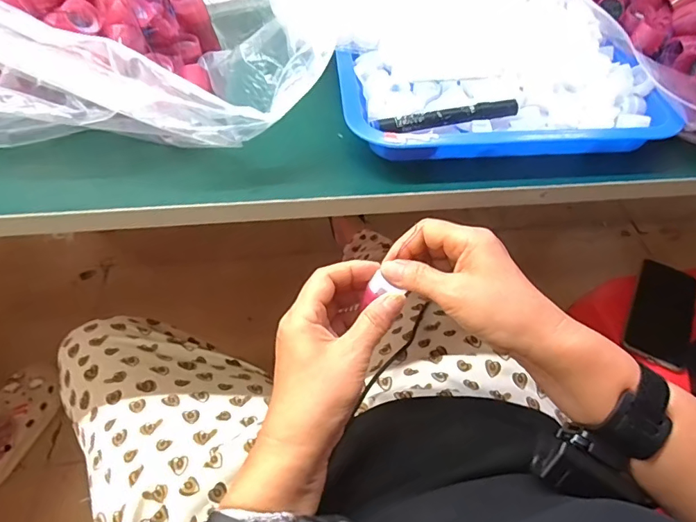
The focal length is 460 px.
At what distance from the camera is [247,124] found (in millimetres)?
353

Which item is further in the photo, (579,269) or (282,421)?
(579,269)

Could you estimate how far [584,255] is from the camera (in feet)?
4.182

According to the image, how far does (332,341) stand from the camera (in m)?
0.305

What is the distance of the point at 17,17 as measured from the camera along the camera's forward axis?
36.2 cm

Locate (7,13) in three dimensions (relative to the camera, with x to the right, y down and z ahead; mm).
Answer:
(-250, -183, 361)

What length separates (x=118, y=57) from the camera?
345 mm

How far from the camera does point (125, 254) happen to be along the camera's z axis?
125.8 cm

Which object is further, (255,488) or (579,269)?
(579,269)

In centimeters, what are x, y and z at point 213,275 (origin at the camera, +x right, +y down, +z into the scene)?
(-37.9, 4.3, 134.7)

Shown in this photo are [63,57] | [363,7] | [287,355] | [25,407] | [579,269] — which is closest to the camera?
[287,355]

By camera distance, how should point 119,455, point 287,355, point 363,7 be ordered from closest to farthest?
1. point 287,355
2. point 119,455
3. point 363,7

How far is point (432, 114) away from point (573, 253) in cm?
107.1

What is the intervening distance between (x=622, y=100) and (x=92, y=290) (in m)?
1.254

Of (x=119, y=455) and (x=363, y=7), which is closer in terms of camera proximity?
(x=119, y=455)

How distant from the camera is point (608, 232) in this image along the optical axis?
124.1 cm

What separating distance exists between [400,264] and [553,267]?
1.107m

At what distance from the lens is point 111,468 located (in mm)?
448

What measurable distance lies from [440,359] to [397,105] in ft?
0.879

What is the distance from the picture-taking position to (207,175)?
1.297 ft

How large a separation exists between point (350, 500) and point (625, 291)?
484mm

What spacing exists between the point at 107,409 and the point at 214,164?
11.33 inches

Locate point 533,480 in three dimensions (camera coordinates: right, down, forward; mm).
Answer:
(127, 149, 302)
